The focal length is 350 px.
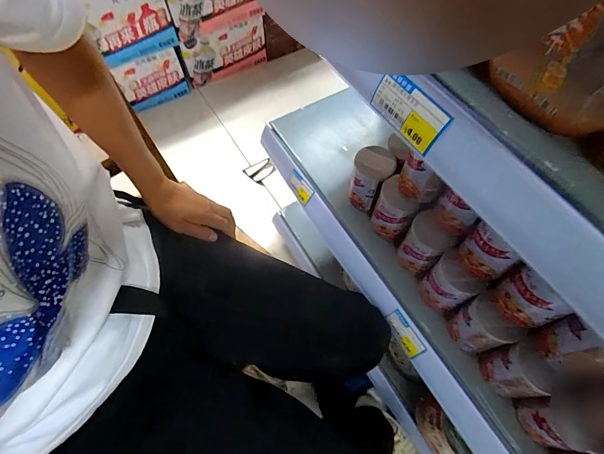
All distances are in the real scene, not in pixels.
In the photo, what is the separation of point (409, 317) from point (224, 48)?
4.350 feet

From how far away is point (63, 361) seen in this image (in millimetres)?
327

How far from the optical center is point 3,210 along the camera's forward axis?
0.194m

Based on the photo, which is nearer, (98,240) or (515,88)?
(515,88)

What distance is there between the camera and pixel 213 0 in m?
1.221

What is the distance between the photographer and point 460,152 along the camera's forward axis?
10.08 inches

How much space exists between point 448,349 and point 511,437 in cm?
12.5

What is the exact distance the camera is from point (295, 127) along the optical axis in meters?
0.718

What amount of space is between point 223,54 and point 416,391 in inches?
54.80

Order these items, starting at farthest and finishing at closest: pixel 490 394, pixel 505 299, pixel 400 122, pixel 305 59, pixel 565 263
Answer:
pixel 305 59 > pixel 490 394 > pixel 505 299 > pixel 400 122 > pixel 565 263

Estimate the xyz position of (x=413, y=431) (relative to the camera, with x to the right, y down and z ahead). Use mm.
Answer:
(253, 462, 780)

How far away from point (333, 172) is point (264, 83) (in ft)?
3.408

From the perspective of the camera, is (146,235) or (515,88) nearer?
(515,88)

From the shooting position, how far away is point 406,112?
0.912 ft

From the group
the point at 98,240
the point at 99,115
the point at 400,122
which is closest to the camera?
the point at 400,122

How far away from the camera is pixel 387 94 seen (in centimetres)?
28.7

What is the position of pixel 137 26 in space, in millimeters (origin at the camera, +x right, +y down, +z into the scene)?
(-556, -677, 1166)

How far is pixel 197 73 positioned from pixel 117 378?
53.04 inches

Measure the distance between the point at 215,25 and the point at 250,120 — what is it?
0.365m

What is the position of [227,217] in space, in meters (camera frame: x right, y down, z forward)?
(-0.116, -0.015, 0.538)

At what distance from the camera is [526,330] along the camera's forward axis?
411 mm

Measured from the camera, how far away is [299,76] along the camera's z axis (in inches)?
60.41

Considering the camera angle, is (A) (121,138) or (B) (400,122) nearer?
(B) (400,122)
